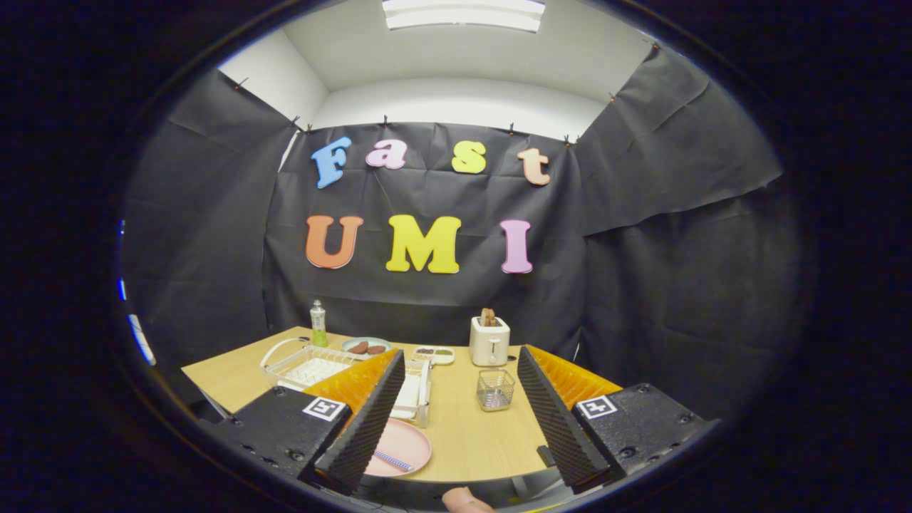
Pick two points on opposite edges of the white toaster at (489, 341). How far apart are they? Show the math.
True span ≈ 13.2 cm
Opposite edges: (469, 340), (508, 342)
Span in the image = √((508 − 469)² + (342 − 340)²) = 39 px
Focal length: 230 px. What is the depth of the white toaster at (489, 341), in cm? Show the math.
Distance from the camera = focal length × true span ÷ span in the image = 230 × 13.2 ÷ 39 = 77.8 cm
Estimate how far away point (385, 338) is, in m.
1.003
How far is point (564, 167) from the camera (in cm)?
118.8
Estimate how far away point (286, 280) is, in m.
0.925
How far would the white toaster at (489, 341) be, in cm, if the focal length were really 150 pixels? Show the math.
Distance from the camera = focal length × true span ÷ span in the image = 150 × 13.2 ÷ 39 = 50.8 cm
